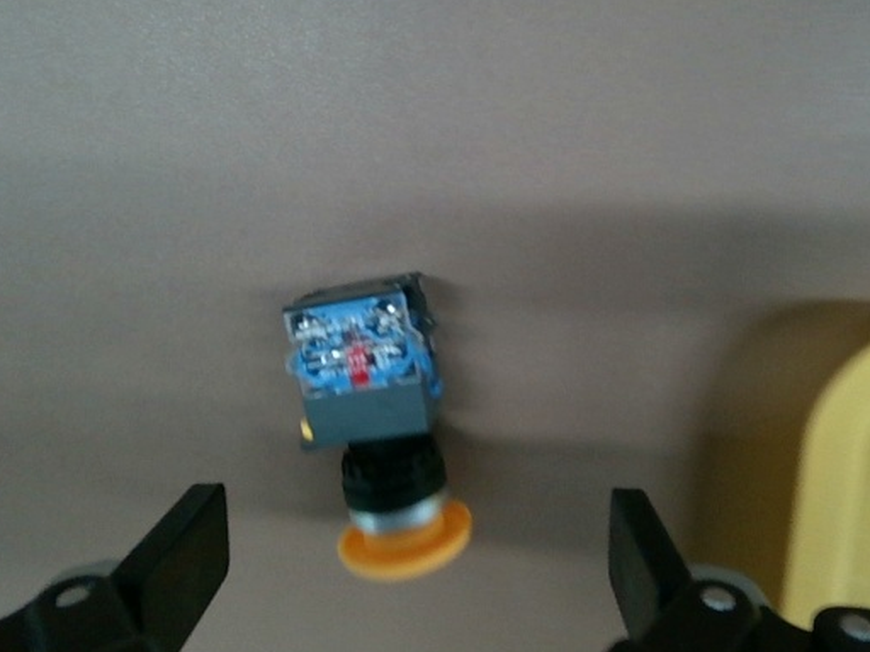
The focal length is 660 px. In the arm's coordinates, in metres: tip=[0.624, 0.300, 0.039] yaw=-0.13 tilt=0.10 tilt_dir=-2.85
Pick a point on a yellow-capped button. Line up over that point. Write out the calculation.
Yellow-capped button: at (367, 410)
Where the gripper would land: (434, 475)
Gap right in the image ≈ -0.017 m
Gap up in the image ≈ 0.021 m
Image right, in the arm's axes = (cos(yaw), sin(yaw)) = (cos(-0.13), sin(-0.13)) = (0.992, -0.130)
Image up, in the arm's axes = (-sin(yaw), cos(yaw)) = (0.130, 0.992)
Move = gap right × image right + gap up × image up = -0.017 × (0.992, -0.130) + 0.021 × (0.130, 0.992) = (-0.014, 0.023) m
Goal = tip + move = (0.624, 0.300) + (-0.014, 0.023) = (0.610, 0.323) m
Distance to move = √((-0.014)² + 0.023²) = 0.027 m
Lined up before moving (within 0.02 m)? 0.027 ≥ 0.02, so no
